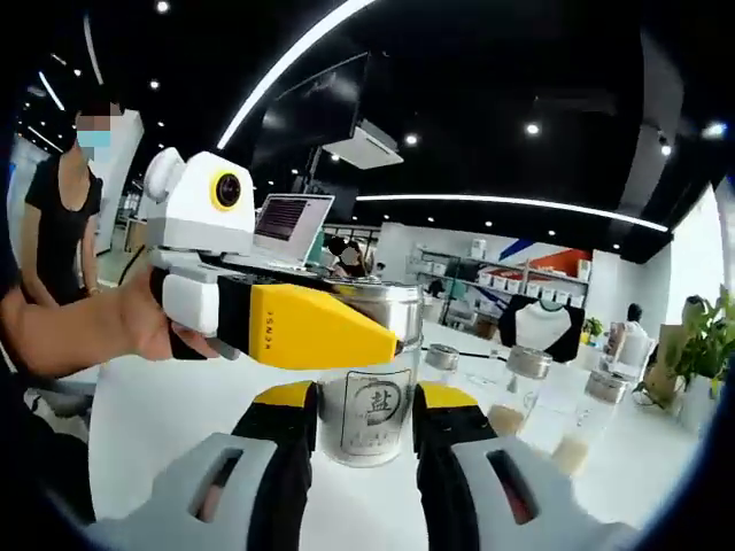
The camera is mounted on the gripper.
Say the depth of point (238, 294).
~0.071 m.

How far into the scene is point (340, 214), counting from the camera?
~2.001 m.

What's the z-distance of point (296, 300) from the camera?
~0.071 m.

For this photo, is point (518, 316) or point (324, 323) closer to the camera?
Point (324, 323).

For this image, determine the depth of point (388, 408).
~0.088 m.

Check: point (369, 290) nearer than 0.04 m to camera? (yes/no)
No.

